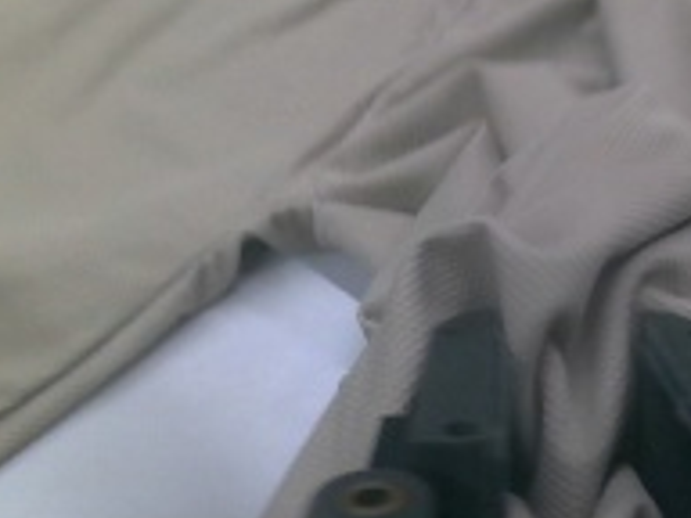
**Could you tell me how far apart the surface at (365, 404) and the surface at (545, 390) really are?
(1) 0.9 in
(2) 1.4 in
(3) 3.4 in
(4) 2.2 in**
(1)

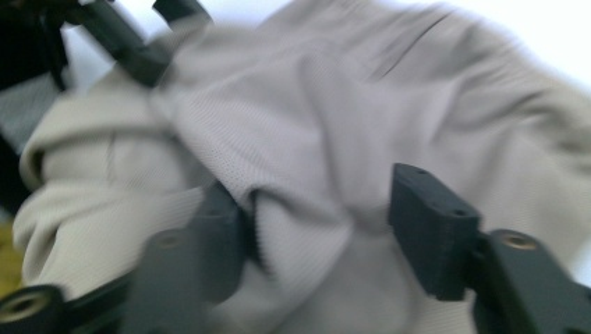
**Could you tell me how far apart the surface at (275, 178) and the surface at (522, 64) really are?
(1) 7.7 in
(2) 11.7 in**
(1)

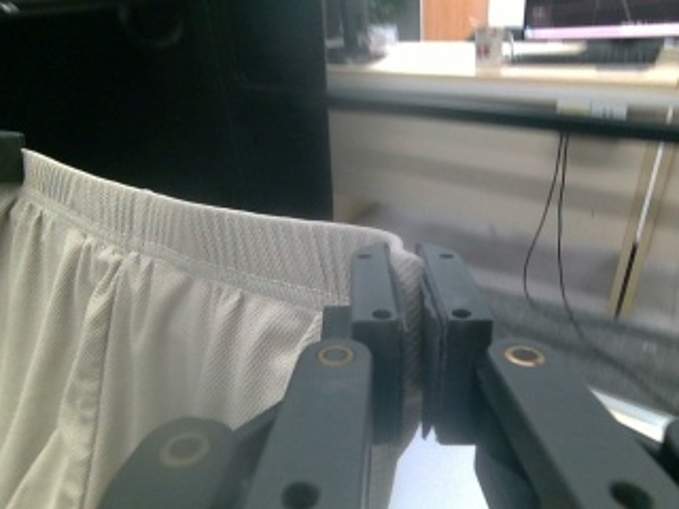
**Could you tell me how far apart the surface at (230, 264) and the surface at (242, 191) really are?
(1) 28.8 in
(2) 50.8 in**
(2)

